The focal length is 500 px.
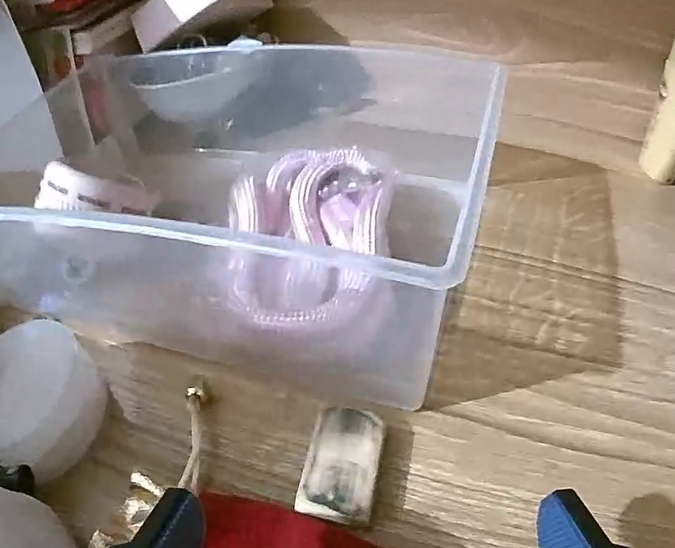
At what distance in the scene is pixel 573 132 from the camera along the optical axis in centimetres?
31.9

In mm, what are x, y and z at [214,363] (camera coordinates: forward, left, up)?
(197, 50, -35)

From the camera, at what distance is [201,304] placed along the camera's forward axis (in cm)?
16.8

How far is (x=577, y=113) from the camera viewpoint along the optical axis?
314 millimetres

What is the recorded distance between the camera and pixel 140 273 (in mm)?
167

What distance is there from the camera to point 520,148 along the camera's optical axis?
0.992 ft

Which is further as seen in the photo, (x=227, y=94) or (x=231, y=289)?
(x=227, y=94)

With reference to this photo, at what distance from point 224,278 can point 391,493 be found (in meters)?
0.09

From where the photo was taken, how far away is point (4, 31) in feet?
0.84

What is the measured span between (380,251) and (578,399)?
9.6cm

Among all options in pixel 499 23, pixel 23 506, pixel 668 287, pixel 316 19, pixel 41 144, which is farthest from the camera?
pixel 316 19

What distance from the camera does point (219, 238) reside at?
0.14m

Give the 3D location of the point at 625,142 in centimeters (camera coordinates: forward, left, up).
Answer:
(30.9, -20.0, 10.3)

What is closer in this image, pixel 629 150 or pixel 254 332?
pixel 254 332

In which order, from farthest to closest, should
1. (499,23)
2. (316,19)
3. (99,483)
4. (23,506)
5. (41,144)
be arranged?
1. (316,19)
2. (499,23)
3. (41,144)
4. (99,483)
5. (23,506)

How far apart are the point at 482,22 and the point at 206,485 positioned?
1.038 ft

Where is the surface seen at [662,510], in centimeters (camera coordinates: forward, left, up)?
(13.4, -11.4, -7.8)

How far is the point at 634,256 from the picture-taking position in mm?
225

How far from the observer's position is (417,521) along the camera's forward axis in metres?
0.14

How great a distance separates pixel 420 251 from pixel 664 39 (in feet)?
0.75

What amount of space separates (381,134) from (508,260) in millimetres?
101

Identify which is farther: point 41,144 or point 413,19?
point 413,19

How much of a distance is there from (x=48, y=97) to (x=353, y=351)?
0.815ft
